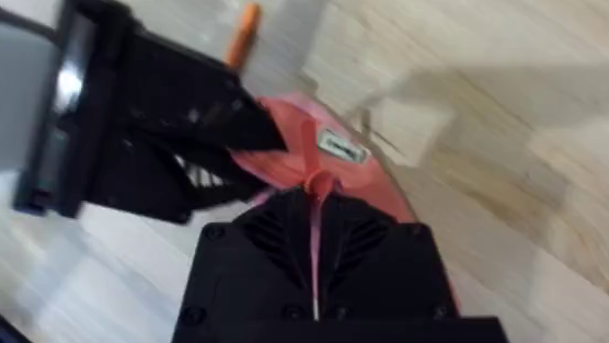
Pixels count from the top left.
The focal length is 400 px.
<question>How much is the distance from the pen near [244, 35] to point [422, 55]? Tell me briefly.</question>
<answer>Somewhere around 5.2 in.</answer>
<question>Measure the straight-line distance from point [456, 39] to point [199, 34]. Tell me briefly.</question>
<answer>Looks like 7.6 in.</answer>
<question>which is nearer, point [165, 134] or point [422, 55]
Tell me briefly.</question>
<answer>point [165, 134]</answer>
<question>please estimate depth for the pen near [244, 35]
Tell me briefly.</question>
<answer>It's roughly 12.0 in from the lens.</answer>
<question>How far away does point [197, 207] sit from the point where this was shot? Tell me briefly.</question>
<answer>8.8 in.</answer>
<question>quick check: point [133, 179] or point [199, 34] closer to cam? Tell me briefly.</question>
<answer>Point [133, 179], by the look of it.</answer>
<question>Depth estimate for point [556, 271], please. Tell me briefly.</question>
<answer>Approximately 10.8 in.</answer>
